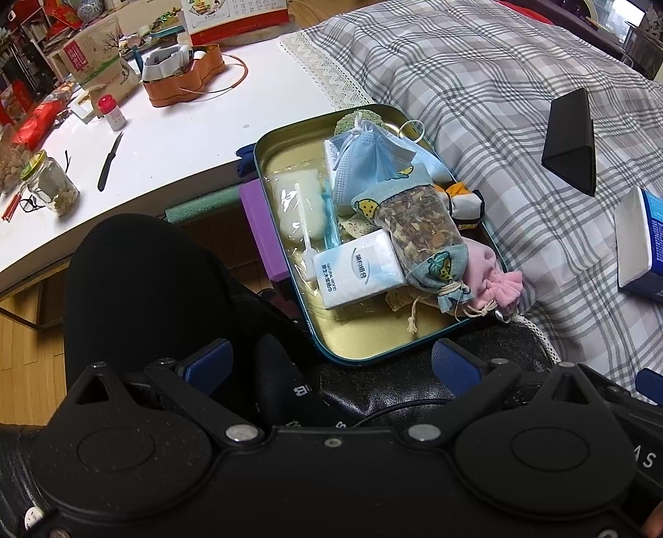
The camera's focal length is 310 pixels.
depth offset the surface at (466, 328) relative to the surface at (286, 387): 7.0 cm
3D distance between the surface at (491, 111) and the surface at (528, 170): 9.6 cm
depth at the surface at (528, 170): 26.4 cm
camera-to-surface at (545, 292) distance: 23.1 cm
larger camera distance the surface at (391, 56) or the surface at (491, 111): the surface at (391, 56)
3D distance between the surface at (391, 56) and the surface at (286, 387): 47.8 cm
depth of the surface at (319, 388): 24.6 cm
